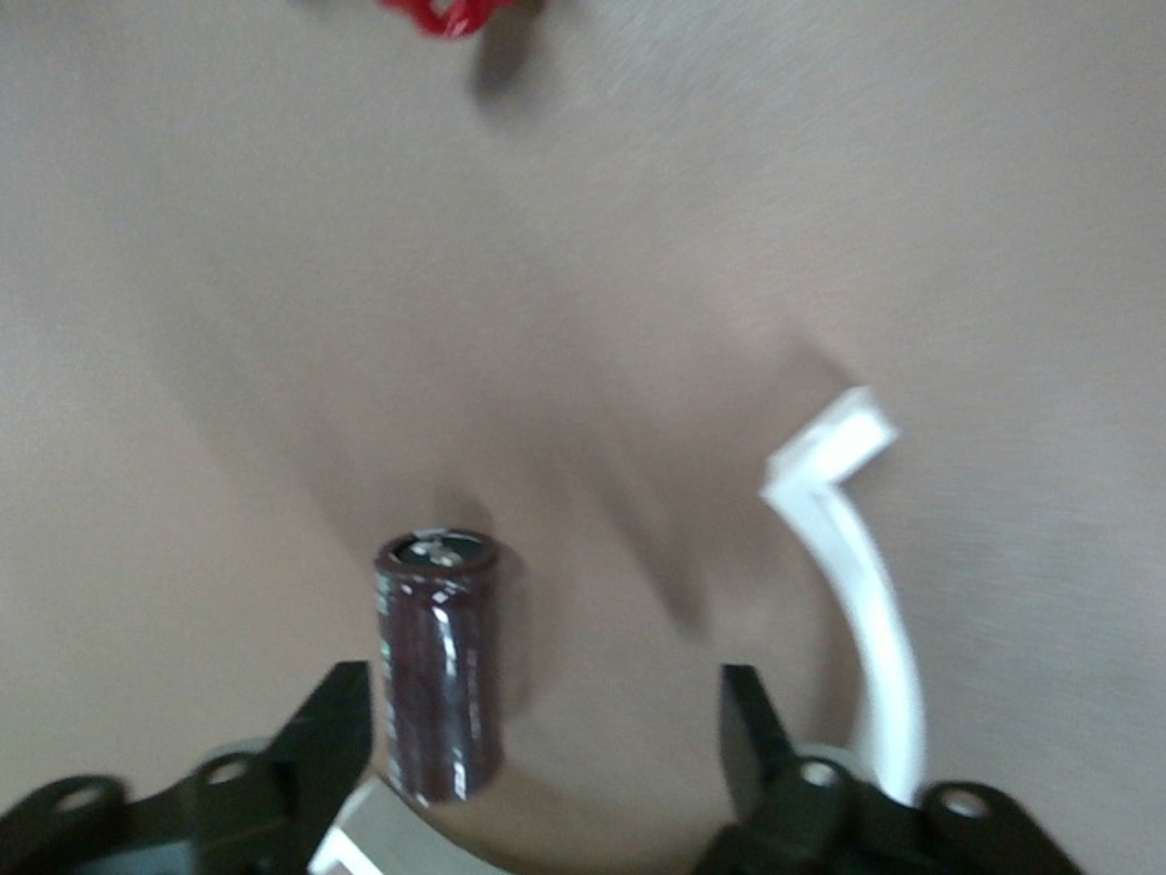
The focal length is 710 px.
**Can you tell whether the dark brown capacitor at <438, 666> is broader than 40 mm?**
no

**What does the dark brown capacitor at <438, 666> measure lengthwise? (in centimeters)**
6.7 cm

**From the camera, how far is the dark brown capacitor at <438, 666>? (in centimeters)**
16.6 cm

